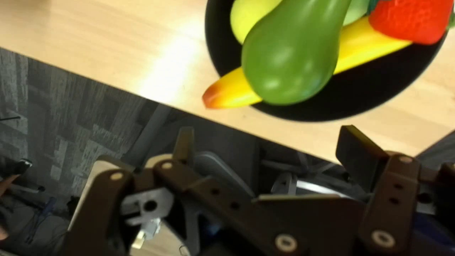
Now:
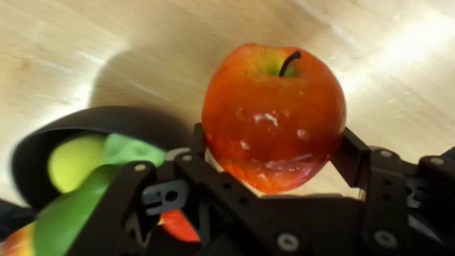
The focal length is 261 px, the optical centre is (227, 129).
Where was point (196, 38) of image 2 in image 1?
out of view
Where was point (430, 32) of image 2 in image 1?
out of view
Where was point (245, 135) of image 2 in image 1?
out of view
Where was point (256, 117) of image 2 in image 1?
out of view
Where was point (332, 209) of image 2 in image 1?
on the gripper
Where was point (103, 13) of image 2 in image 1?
out of view
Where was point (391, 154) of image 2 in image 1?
on the gripper
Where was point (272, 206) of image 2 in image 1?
on the gripper
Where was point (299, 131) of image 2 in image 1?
out of view
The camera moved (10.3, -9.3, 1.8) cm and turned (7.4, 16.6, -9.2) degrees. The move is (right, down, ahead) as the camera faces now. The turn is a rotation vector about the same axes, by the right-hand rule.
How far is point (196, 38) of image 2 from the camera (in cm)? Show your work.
Match in image 1: out of view, so can't triangulate
Depth ~ 18.7 cm
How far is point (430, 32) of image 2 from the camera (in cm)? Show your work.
Match in image 1: out of view, so can't triangulate
Depth ~ 16.7 cm
